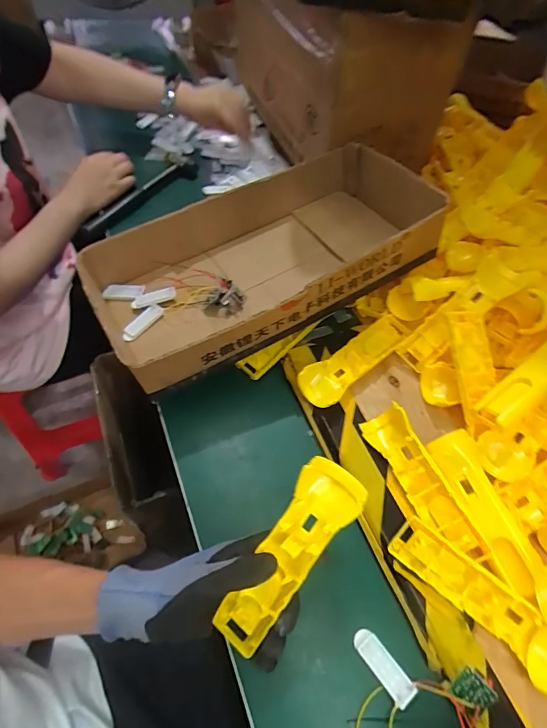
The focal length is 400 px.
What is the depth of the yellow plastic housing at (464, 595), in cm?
35.5
